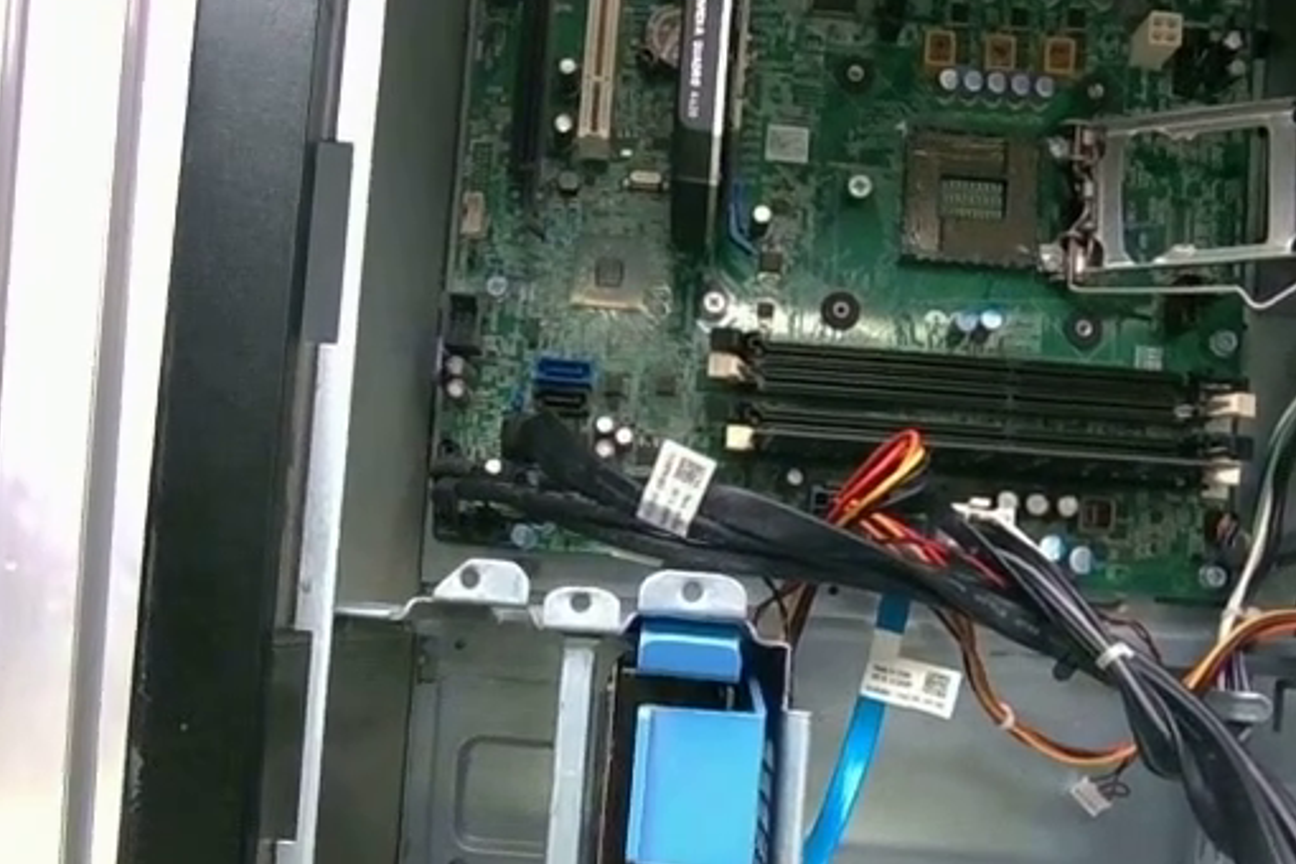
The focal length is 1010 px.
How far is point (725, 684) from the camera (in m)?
0.17
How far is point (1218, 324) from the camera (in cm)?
30.5
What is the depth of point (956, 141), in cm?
30.8
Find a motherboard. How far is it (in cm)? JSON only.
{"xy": [776, 199], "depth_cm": 30.8}
